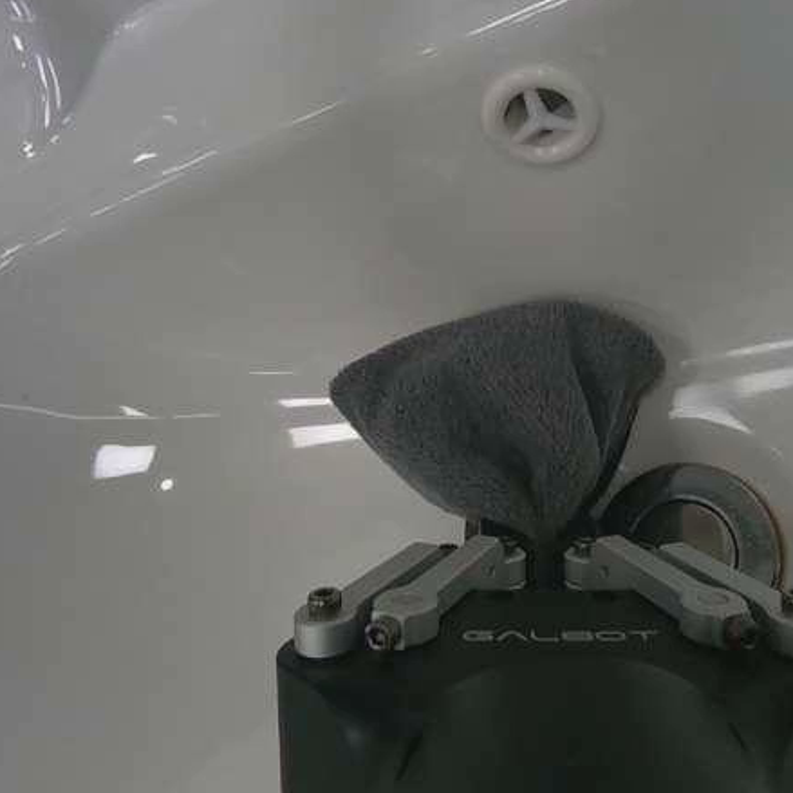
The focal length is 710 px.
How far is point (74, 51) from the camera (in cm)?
26.0
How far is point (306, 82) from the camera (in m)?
0.199
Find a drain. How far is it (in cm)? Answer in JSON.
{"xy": [539, 112], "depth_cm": 17.9}
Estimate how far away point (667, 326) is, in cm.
22.2
